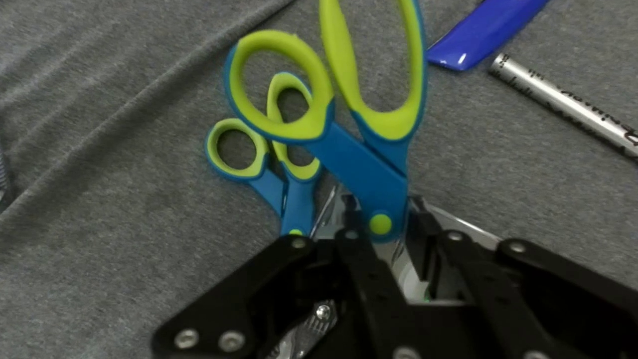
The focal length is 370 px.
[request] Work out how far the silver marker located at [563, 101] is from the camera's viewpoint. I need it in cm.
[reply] 24.5 cm
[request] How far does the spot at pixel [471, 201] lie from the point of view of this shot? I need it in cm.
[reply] 24.6 cm
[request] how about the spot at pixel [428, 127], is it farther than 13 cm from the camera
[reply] yes
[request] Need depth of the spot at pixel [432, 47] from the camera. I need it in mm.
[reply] 258 mm
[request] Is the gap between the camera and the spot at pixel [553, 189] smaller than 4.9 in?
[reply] no
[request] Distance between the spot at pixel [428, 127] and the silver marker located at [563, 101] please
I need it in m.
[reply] 0.089 m
